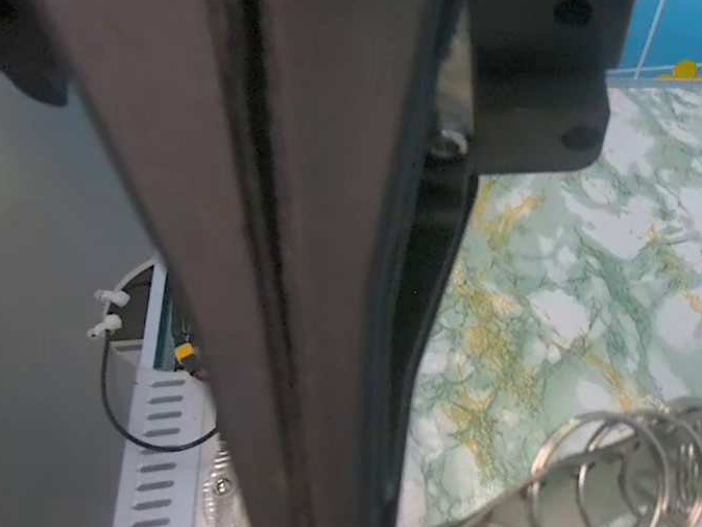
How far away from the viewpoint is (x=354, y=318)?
8.2 cm

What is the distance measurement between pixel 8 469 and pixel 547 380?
306 mm

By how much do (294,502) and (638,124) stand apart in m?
0.64

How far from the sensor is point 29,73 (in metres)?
0.14

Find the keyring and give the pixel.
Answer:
[562,500]

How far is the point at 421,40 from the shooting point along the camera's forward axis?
0.276 feet

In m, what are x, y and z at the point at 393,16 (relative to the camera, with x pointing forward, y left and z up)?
(0.085, -0.006, 0.025)

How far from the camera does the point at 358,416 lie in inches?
3.22

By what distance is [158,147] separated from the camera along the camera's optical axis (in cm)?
8.7

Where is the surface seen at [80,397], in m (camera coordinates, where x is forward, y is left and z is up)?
(0.509, 0.148, -0.079)

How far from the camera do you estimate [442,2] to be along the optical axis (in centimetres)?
8.7

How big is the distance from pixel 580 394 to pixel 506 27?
0.38 m

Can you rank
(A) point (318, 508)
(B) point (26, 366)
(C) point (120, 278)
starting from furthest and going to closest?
(C) point (120, 278), (B) point (26, 366), (A) point (318, 508)

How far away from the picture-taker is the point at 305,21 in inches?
3.39

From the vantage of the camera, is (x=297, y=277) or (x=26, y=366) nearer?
(x=297, y=277)

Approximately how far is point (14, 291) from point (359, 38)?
525 mm

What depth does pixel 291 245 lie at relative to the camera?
0.277 feet
